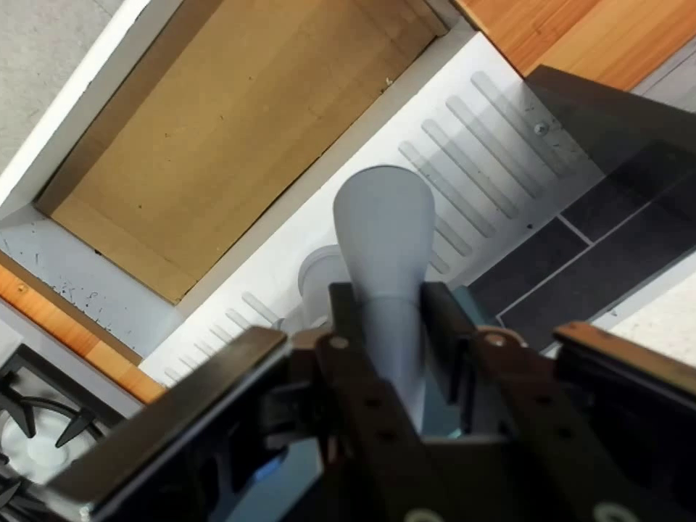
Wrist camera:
(1) Which is more close to camera, the point at (106, 39) or the point at (648, 168)?
Options: the point at (106, 39) | the point at (648, 168)
Solution: the point at (648, 168)
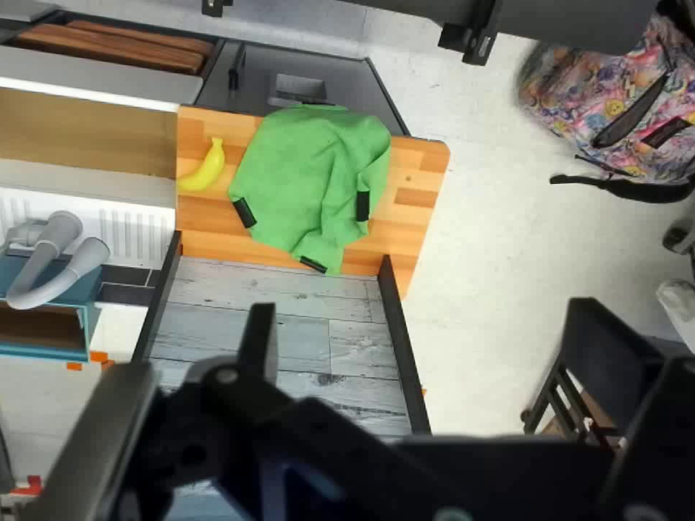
(2) Which is more close to camera, the point at (569, 95) or the point at (245, 362)?
Options: the point at (245, 362) | the point at (569, 95)
Solution: the point at (245, 362)
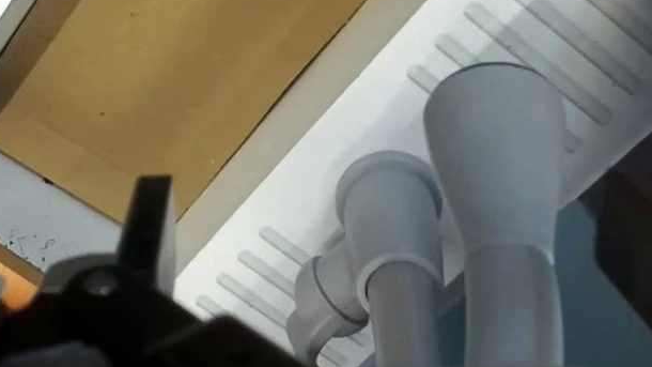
(3) Which is more close to camera, the point at (312, 59) or the point at (585, 272)?
Options: the point at (312, 59) | the point at (585, 272)
Solution: the point at (585, 272)
